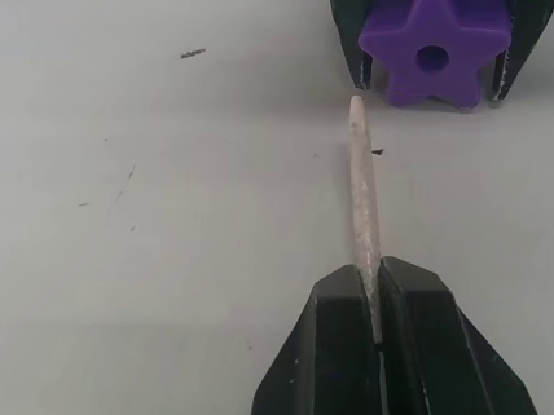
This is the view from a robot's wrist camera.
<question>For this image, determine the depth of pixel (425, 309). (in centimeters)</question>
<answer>roughly 7.0 centimeters</answer>
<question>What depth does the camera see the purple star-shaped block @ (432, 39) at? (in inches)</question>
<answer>roughly 4.3 inches</answer>
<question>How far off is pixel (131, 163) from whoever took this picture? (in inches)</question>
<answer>roughly 5.2 inches</answer>
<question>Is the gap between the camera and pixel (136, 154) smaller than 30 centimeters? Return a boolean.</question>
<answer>true</answer>
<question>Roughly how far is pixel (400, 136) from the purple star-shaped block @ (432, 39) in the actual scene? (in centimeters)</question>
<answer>roughly 2.5 centimeters</answer>
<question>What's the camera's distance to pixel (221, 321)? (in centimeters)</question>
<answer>roughly 10.2 centimeters</answer>
